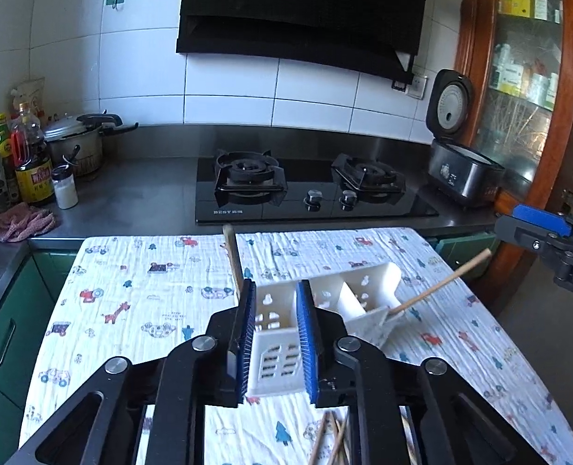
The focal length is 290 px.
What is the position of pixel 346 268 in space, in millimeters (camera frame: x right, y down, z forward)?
(116, 71, 551)

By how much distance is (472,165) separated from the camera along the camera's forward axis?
853mm

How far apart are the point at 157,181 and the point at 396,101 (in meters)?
1.008

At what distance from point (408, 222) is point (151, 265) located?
0.680 m

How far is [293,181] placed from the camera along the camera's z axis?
2.993 feet

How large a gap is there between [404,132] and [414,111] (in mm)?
112

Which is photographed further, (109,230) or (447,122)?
(447,122)

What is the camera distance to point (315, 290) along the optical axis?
31.7cm

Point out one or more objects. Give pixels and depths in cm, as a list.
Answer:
- white slotted caddy (362, 288): 34.4 cm
- pot (78, 149): 56.7 cm

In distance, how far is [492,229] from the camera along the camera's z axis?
0.898 metres

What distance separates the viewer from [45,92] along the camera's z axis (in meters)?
0.688

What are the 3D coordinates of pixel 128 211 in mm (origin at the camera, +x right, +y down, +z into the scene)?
(-391, -49, 636)

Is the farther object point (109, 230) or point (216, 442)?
point (109, 230)

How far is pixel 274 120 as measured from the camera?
3.364 feet

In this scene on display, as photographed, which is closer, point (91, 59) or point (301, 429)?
point (301, 429)

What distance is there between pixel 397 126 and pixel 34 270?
1425 millimetres

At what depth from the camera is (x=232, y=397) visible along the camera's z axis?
0.064 meters

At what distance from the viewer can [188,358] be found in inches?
2.64
